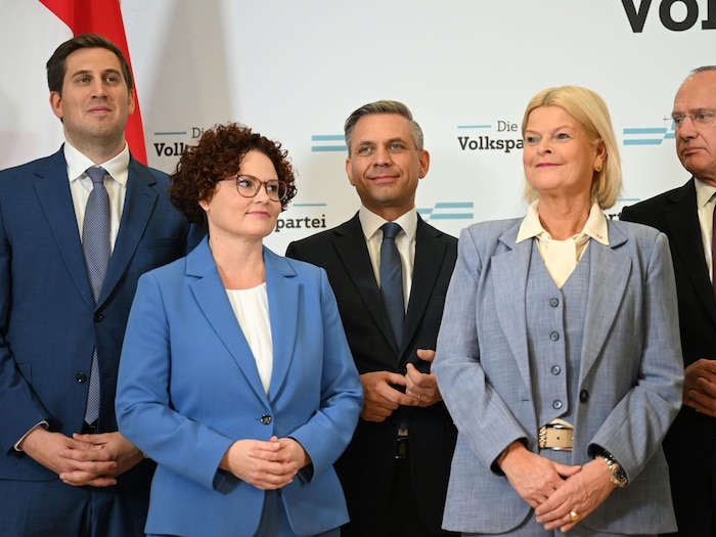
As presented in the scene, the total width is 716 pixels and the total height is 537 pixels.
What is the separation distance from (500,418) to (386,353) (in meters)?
0.79

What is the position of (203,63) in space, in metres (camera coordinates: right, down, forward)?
(-0.69, -0.91, 4.36)

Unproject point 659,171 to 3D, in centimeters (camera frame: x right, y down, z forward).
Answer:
(133, -43, 434)

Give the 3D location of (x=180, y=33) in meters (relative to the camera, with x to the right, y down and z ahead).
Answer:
(-0.79, -1.05, 4.37)

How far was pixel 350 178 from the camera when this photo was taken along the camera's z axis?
377 centimetres

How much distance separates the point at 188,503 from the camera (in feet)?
8.69

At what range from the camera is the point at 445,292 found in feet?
11.2

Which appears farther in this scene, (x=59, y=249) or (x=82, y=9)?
(x=82, y=9)

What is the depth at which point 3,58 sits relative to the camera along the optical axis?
3985mm

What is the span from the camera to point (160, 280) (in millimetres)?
2798

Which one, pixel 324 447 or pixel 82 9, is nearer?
pixel 324 447

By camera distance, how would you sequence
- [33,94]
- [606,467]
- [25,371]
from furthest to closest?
[33,94], [25,371], [606,467]

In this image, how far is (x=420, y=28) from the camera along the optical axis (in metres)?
4.37

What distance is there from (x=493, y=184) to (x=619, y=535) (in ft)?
6.71

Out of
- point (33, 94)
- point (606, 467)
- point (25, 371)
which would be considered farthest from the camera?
point (33, 94)

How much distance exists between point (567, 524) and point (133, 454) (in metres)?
1.37

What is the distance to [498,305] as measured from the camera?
9.01ft

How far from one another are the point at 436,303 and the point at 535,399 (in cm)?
78

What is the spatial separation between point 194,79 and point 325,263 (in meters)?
1.34

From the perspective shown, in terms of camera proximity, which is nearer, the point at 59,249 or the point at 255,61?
the point at 59,249

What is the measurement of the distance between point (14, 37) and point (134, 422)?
2.08 meters

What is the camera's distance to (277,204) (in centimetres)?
293

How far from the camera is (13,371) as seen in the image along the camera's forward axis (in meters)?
3.08
